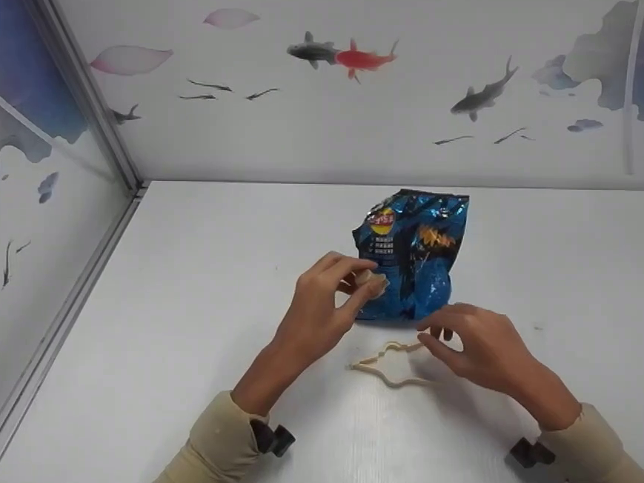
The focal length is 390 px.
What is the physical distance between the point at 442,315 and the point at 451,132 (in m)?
0.43

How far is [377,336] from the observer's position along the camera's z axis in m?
0.59

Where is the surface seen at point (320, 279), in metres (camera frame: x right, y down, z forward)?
(-0.001, 0.044, 0.454)

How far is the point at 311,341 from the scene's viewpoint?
0.44m

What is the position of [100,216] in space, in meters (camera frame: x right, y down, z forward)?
(-0.443, -0.051, 0.835)

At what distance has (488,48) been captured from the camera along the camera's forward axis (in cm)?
65.4

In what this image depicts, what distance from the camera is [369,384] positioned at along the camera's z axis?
0.56 metres

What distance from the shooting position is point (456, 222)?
56.6 centimetres

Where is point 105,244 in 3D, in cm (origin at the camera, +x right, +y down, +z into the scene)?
(-44.6, 0.6, 86.0)

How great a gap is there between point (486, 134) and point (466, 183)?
12.4 centimetres

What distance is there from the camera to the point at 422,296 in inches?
23.17

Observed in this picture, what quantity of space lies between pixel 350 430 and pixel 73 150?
0.68m

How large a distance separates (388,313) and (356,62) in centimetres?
44.2

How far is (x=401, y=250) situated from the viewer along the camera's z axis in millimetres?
576

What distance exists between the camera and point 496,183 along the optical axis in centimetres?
85.2

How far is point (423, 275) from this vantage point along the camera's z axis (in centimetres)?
58.6

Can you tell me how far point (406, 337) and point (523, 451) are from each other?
204 mm

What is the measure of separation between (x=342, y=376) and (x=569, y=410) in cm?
28.8
